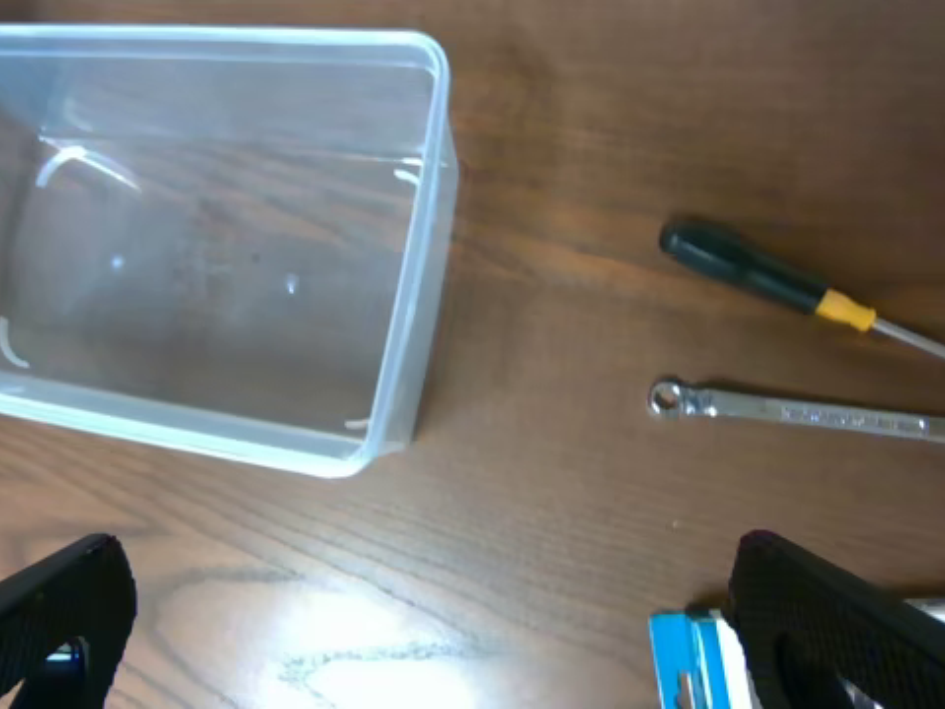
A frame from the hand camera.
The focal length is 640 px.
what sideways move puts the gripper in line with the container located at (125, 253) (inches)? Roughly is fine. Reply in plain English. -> To line the gripper up with the container located at (125, 253), it needs to move 7 in to the left.
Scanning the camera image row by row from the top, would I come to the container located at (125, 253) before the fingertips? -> Yes.
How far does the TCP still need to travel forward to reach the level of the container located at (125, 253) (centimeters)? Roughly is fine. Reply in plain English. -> Measured along the approach axis, the fingertips are short of the container located at (125, 253) by 31 cm.
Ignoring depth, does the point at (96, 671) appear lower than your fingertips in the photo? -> Yes.
